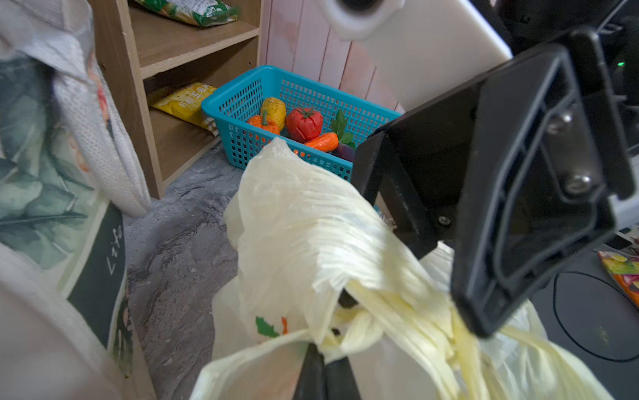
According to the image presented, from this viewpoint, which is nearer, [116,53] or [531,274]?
[531,274]

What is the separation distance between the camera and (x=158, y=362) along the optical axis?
0.25 m

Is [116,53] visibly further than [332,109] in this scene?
No

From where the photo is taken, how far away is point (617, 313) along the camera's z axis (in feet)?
1.44

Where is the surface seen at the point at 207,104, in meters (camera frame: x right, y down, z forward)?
(-0.167, -0.134, 0.389)

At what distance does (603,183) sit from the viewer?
0.09m

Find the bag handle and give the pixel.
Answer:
(402,298)

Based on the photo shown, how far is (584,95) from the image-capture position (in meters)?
0.09

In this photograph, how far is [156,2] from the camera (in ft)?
1.26

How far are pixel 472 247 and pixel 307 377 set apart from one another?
5.5 centimetres

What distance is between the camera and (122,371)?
7.76 inches

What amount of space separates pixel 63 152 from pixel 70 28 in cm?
11.1

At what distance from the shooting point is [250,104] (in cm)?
51.7

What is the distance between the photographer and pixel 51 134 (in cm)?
14.4

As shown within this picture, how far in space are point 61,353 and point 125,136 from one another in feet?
0.43

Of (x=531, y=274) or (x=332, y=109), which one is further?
(x=332, y=109)

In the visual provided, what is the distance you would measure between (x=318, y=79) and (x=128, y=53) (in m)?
0.41

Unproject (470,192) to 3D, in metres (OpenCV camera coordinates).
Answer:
(0.043, -0.002, 0.072)
